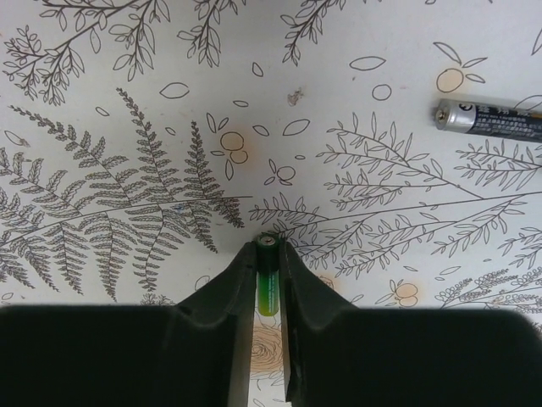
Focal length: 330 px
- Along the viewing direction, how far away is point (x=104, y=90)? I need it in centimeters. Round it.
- Close to 12 cm.
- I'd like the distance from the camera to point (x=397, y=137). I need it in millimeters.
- 122 mm or so.
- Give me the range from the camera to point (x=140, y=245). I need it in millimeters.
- 154 mm or so.
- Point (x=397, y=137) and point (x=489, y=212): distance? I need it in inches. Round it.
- Just about 2 in.
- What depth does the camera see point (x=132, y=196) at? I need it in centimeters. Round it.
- Maybe 14 cm.
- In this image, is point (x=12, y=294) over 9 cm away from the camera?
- Yes.
